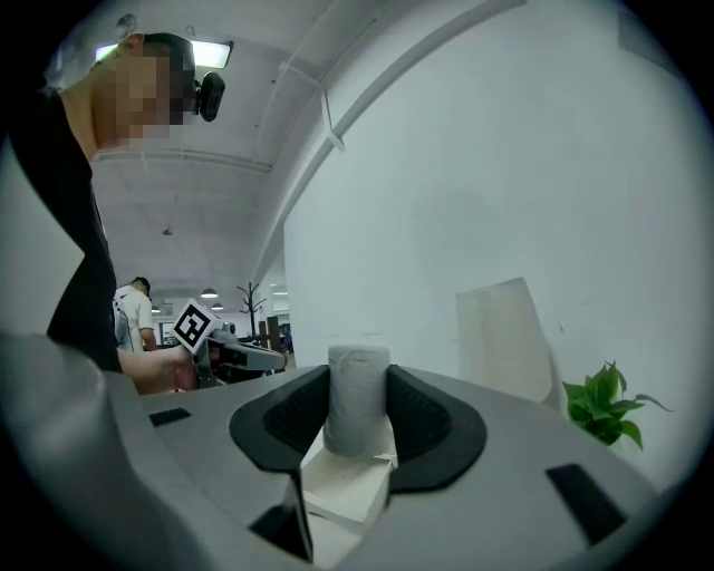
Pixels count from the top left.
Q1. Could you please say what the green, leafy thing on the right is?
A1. A plant

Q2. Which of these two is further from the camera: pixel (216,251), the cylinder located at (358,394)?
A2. Pixel (216,251) is more distant.

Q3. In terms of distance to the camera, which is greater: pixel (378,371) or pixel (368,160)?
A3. It's pixel (368,160).

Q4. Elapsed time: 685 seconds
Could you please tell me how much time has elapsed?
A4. The elapsed time is 685 seconds.

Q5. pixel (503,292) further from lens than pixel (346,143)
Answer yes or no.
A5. No.

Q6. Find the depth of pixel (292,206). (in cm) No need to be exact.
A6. 139 cm.

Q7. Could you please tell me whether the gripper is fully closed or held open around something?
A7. The gripper is partly open, with its jaws held around an object.

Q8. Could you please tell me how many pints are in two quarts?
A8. There are four pints in two quarts.

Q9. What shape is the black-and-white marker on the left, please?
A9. Square

